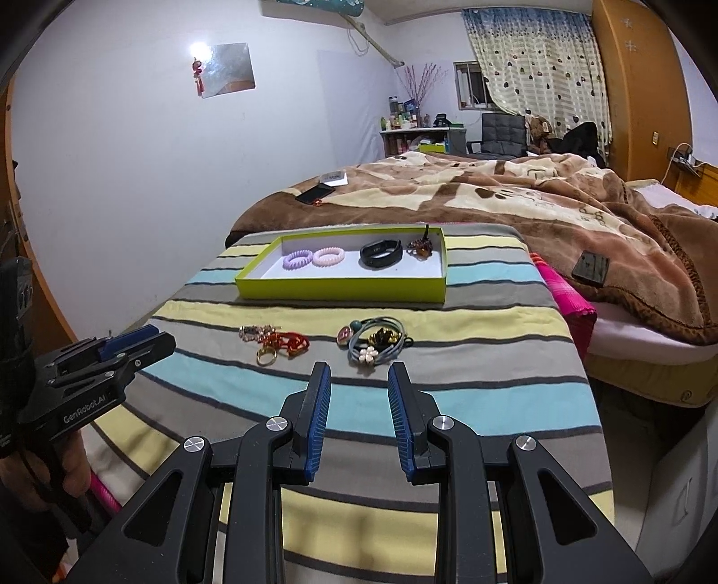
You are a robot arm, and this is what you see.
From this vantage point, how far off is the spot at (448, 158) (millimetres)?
1506 mm

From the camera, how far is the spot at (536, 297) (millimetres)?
275 mm

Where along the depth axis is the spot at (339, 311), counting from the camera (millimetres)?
313 mm

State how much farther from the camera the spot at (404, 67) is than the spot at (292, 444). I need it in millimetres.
2035 mm

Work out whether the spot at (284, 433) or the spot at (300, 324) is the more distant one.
the spot at (300, 324)

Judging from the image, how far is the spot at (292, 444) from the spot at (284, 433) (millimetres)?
4 mm

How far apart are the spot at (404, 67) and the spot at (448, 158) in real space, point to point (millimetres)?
1684 mm

